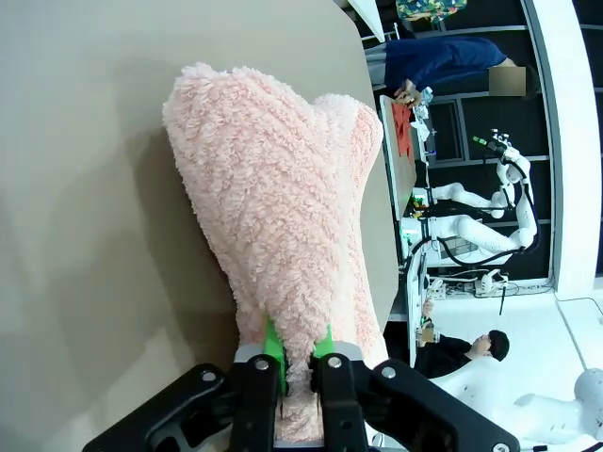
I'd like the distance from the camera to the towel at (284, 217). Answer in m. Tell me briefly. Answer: Roughly 0.14 meters from the viewpoint.
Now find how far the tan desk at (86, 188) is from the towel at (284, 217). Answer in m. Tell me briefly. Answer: It's about 0.08 meters.
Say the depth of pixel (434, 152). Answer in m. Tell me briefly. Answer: The depth is 4.00 meters.
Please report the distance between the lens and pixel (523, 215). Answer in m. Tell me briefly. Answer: 1.55 meters or so.
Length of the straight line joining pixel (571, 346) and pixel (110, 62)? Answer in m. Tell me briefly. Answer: Straight line: 4.24 meters.
